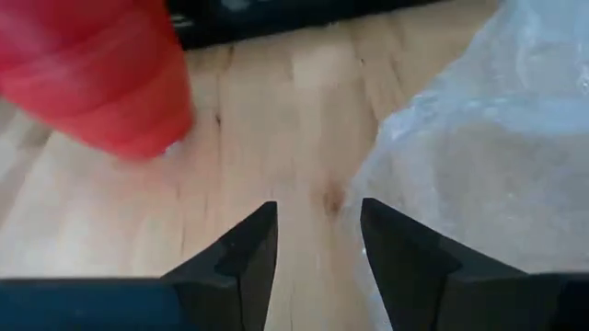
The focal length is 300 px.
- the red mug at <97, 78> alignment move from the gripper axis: 0.100 metres to the left; 0.046 metres up.
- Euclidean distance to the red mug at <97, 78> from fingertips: 0.119 metres.
